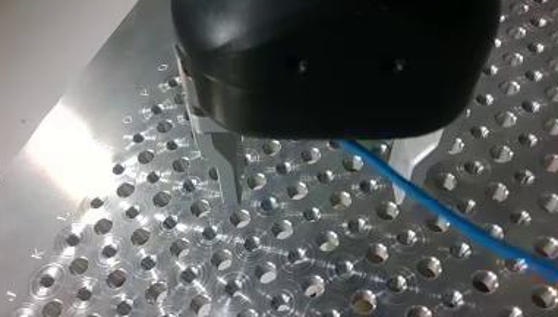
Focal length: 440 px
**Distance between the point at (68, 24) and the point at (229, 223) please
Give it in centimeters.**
20.2 cm.

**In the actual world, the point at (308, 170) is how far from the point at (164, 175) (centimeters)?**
7.0 cm.

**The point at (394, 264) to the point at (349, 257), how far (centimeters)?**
1.8 cm.

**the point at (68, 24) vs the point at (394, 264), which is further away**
The point at (68, 24).

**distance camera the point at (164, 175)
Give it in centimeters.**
21.6 cm.

